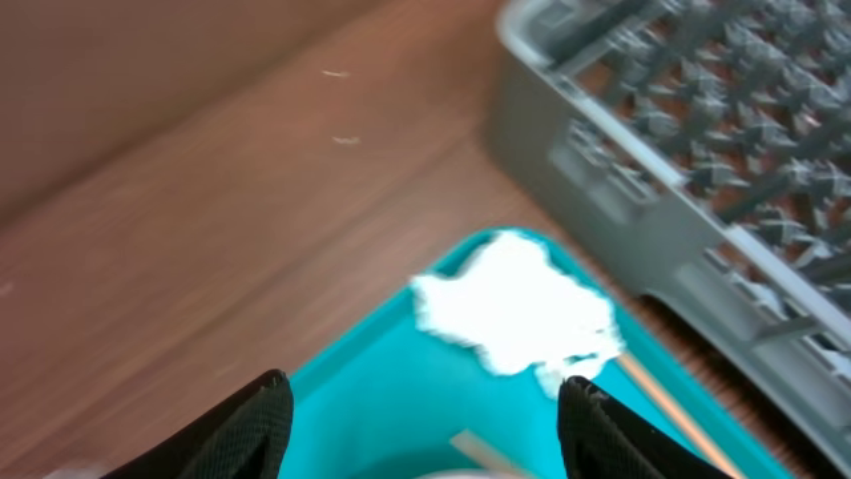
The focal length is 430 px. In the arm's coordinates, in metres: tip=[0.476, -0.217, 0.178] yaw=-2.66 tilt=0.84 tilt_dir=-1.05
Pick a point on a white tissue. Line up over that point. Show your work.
White tissue: pixel (512, 308)
Where the gripper would land: (434, 406)
Error right in the image ≈ 0.045 m
Error up in the image ≈ 0.053 m
Image right, in the arm's axes = (cos(yaw), sin(yaw)) = (cos(-2.66), sin(-2.66)) = (-0.886, -0.463)
Image up, in the arm's axes = (-sin(yaw), cos(yaw)) = (0.463, -0.886)
Move = error right × image right + error up × image up = 0.045 × (-0.886, -0.463) + 0.053 × (0.463, -0.886) = (-0.015, -0.068) m
New position = tip + move = (0.476, -0.217) + (-0.015, -0.068) = (0.461, -0.285) m
Length of the move = √((-0.015)² + (-0.068)²) = 0.070 m
Lined up to begin with (within 0.02 m)? 0.070 ≥ 0.02, so no
